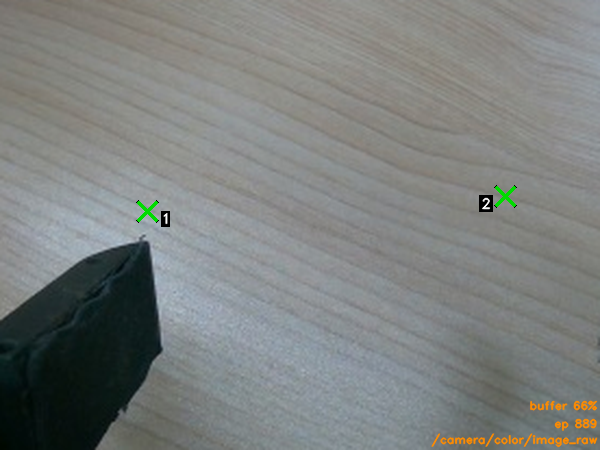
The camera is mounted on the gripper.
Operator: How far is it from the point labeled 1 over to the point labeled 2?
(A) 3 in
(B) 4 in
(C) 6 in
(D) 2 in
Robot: (B)
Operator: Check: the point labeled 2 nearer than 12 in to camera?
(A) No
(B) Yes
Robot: (B)
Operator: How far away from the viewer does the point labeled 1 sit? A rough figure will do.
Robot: 5 in
